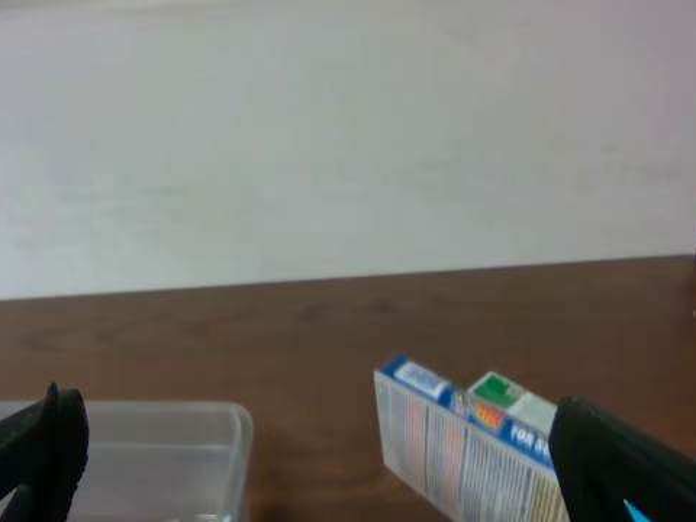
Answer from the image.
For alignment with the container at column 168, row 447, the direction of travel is left.
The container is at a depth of 32.2 cm.
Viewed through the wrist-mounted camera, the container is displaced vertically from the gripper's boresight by 18.0 cm down.
